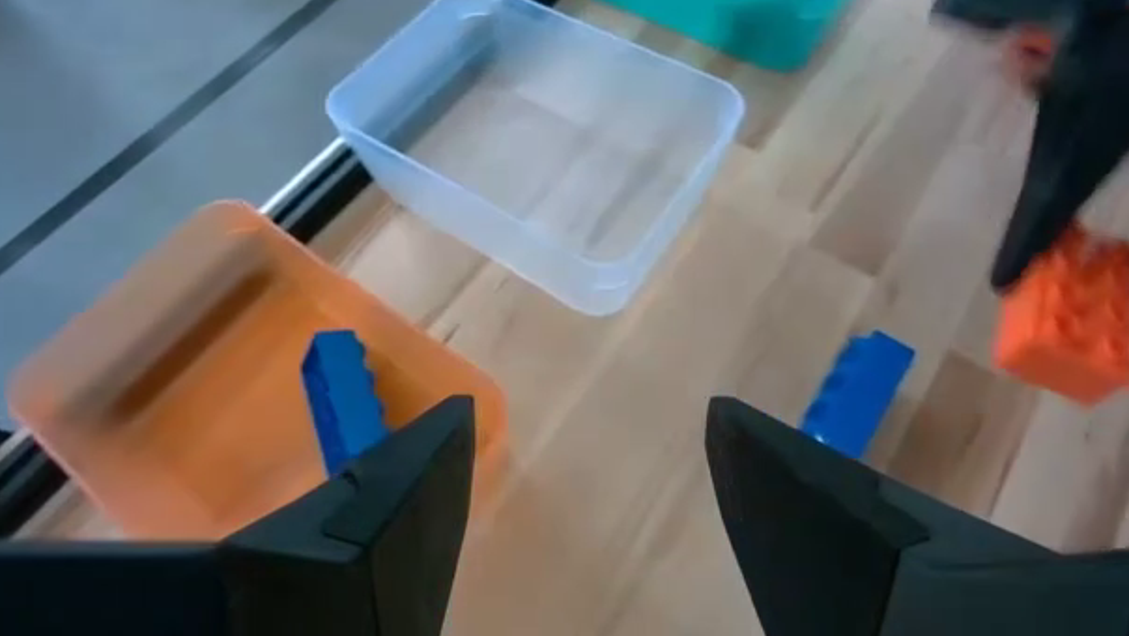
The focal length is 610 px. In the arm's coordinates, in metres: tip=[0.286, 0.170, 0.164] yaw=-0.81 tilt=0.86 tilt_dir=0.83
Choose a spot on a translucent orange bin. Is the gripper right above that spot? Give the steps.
Translucent orange bin: pixel (189, 371)
Going straight down, the gripper lands at: (603, 562)
Gap right in the image ~ -0.213 m
Gap up in the image ~ 0.095 m
Image right, in the arm's axes = (cos(yaw), sin(yaw)) = (cos(-0.81), sin(-0.81)) = (0.689, -0.724)
Image up, in the arm's axes = (-sin(yaw), cos(yaw)) = (0.724, 0.689)
Move = gap right * image right + gap up * image up = -0.213 * (0.689, -0.724) + 0.095 * (0.724, 0.689) = (-0.078, 0.220) m
Target = tip + move = (0.286, 0.170) + (-0.078, 0.220) = (0.208, 0.390) m
Distance to move = sqrt((-0.078)**2 + 0.220**2) = 0.233 m
Lined up (within 0.02 m)? 0.233 >= 0.02, so no
